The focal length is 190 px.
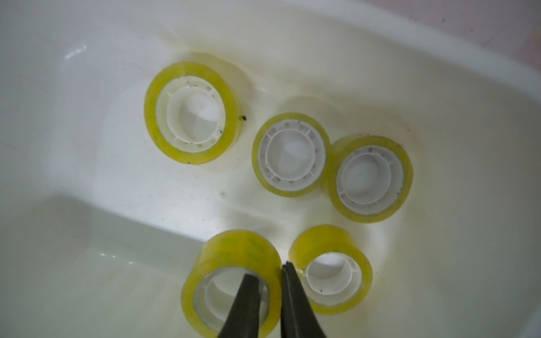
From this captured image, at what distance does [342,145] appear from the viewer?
0.11 metres

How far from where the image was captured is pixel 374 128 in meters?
0.12

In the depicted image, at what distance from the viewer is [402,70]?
0.11 meters

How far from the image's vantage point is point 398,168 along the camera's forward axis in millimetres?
106

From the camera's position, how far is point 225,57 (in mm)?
112

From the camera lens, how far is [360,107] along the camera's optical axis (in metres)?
0.12

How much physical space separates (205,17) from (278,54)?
0.05m

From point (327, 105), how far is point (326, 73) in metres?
0.02

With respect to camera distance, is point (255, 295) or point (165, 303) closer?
point (255, 295)

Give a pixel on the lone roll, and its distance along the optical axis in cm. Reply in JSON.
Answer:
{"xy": [193, 113], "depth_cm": 11.7}

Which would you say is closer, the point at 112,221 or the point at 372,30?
the point at 372,30

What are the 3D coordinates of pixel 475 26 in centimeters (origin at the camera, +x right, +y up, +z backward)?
(11.8, 7.4, -10.7)

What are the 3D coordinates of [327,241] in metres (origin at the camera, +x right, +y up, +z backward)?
(0.037, -0.043, -0.117)

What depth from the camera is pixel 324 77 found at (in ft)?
0.37

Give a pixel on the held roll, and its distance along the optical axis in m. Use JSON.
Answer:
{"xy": [231, 257], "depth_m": 0.075}

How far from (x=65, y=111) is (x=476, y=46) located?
0.825 feet

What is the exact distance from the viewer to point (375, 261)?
135mm

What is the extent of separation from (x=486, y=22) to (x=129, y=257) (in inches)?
10.44

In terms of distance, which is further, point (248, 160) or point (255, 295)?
point (248, 160)
